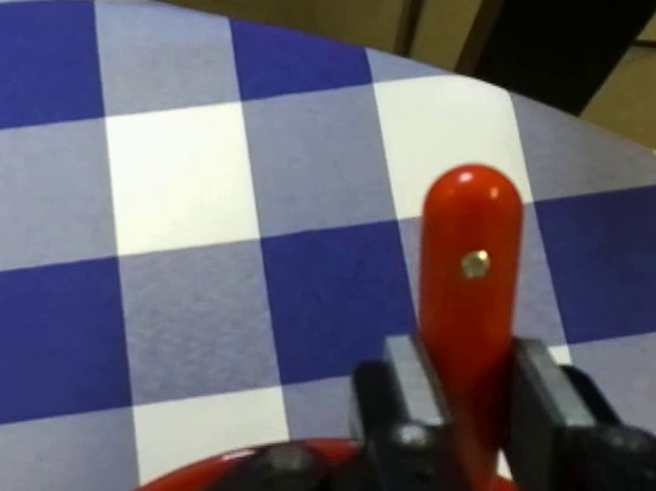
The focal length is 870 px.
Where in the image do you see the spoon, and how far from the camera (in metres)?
(473, 265), 0.154 metres

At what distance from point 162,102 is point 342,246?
0.07 m

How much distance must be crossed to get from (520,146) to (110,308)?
0.427 feet

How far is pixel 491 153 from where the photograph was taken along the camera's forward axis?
0.869 feet

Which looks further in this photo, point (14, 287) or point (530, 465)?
point (14, 287)

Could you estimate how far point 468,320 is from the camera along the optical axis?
0.16 metres

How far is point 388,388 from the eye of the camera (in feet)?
0.50

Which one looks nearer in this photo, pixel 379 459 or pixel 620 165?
pixel 379 459

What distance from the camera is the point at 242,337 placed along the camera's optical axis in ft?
0.79

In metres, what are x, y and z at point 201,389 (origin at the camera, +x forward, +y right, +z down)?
(0.237, -0.035, 0.040)

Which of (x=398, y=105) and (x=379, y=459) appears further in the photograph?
(x=398, y=105)

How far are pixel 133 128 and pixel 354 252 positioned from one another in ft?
0.25

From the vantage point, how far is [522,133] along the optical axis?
0.27m

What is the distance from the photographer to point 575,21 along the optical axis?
1.775 ft

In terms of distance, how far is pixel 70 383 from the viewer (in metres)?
0.23

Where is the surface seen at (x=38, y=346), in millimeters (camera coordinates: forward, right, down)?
(238, -80, 28)

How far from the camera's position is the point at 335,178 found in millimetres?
259

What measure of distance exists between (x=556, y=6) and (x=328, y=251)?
347mm
